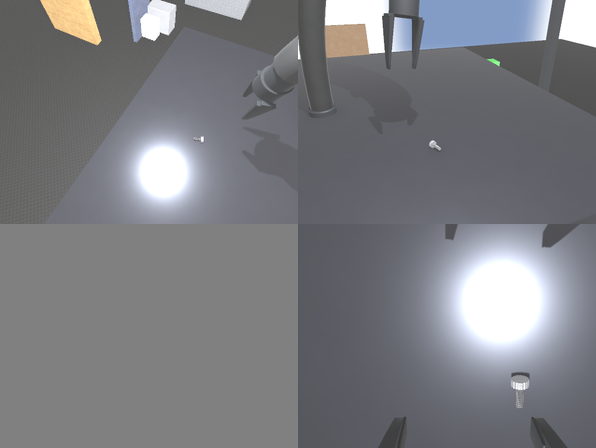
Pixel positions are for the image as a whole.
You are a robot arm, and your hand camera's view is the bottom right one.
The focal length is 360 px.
- what's the real distance pixel (431, 329) to the bolt near (519, 386)
Use centimetres.
- 11 centimetres.
- What's the depth of the bolt near (519, 386) in this frame in centimetres?
- 38 centimetres.
- In the actual world, pixel (368, 300) is how far from pixel (437, 229) in centimetres?
- 11 centimetres.
